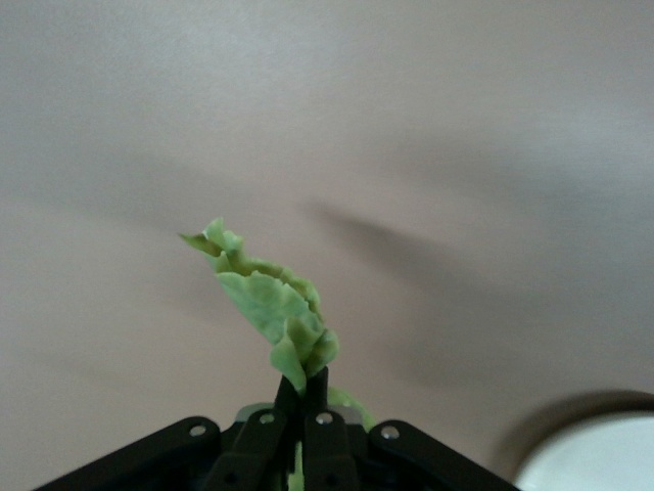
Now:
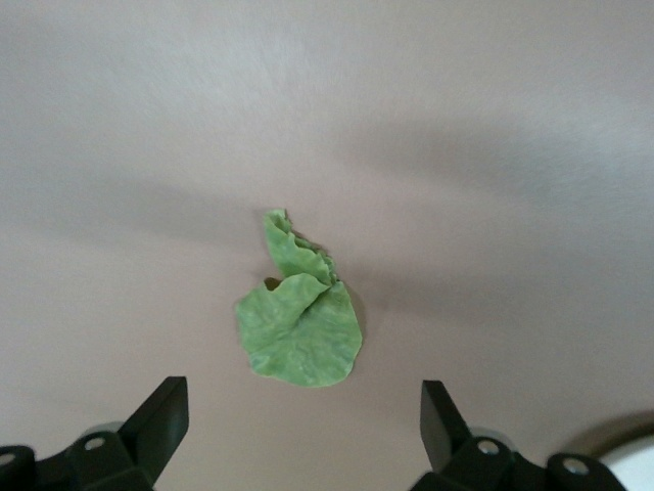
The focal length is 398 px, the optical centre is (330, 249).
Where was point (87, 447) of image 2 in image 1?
on the gripper
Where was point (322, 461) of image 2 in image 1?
hidden
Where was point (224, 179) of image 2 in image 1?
[198, 122]
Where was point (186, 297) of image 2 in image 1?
[156, 242]
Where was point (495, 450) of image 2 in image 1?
on the gripper
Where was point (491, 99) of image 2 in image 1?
[469, 54]
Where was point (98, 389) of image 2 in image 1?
[67, 332]
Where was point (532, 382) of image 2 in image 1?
[497, 352]
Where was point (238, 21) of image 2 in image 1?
out of view
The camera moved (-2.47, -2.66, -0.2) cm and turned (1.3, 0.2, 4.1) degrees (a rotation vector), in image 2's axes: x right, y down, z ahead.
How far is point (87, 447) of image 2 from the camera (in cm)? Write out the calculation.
Same point in image 1: it moves with the camera, so can't triangulate
Depth by eye: about 10.2 cm
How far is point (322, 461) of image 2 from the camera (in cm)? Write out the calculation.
Same point in image 1: hidden, so can't triangulate
Depth by eye: about 36.7 cm
